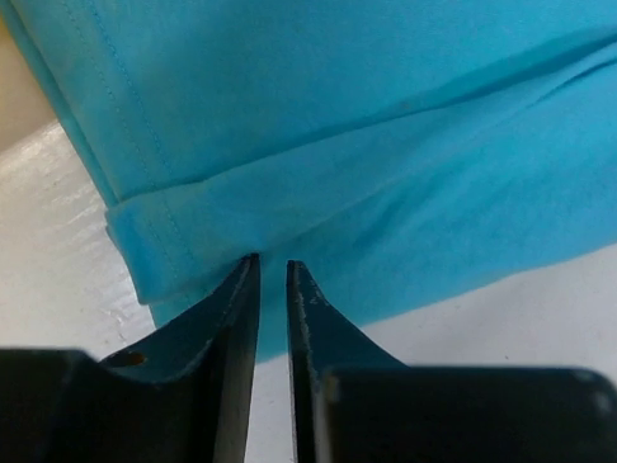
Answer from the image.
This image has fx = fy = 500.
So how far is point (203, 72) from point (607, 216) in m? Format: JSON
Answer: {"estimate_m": 0.146}
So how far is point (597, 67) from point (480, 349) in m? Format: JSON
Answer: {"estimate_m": 0.114}
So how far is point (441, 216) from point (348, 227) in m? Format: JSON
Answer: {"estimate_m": 0.032}
